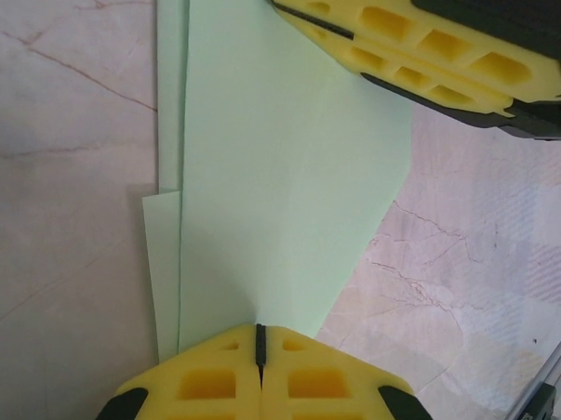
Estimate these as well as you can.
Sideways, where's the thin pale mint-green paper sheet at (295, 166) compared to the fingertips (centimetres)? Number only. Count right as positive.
0.9
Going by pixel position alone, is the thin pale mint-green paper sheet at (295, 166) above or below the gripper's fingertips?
above
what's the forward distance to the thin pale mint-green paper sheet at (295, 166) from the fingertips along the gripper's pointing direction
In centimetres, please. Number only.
2.5
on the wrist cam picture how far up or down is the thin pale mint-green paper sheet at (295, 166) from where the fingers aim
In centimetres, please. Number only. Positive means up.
4.0
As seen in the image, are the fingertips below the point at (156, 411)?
no
